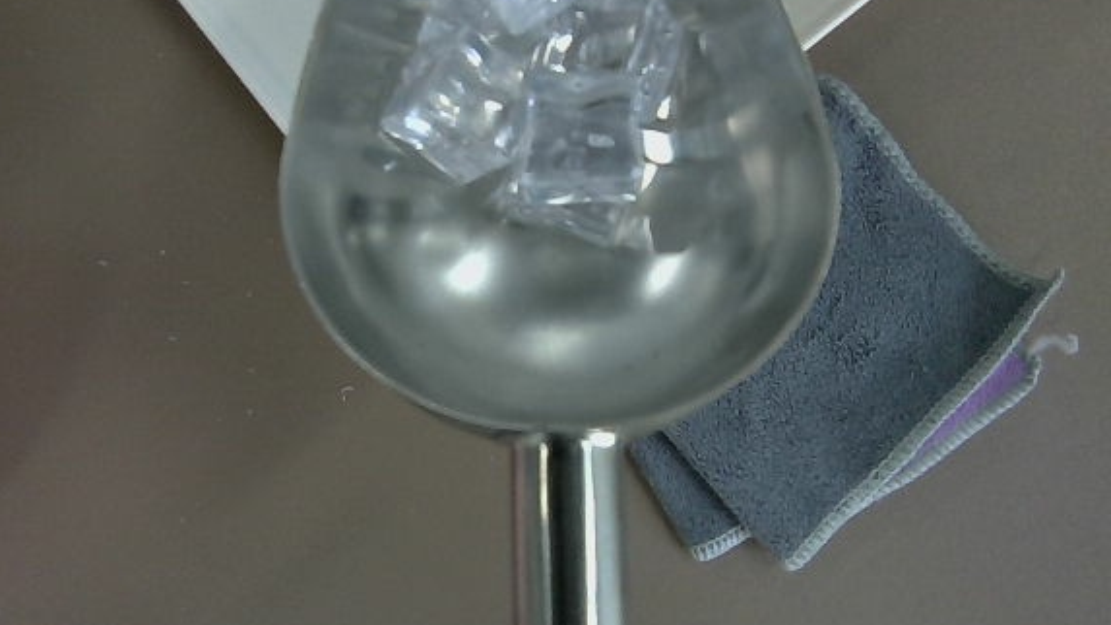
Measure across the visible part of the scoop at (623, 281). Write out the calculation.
Physical span ≈ 8.7 cm
Edges: (301, 281), (819, 281)
Span in the image = 819 - 301 = 518 px
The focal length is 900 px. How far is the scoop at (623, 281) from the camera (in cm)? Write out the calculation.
Distance = focal length * physical span / span in the image = 900 * 8.7 / 518 = 15.1 cm
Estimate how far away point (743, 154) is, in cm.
15.8
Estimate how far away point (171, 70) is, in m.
0.31
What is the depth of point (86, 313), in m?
0.31
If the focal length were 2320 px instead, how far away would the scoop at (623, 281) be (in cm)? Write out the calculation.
Distance = focal length * physical span / span in the image = 2320 * 8.7 / 518 = 39.0 cm
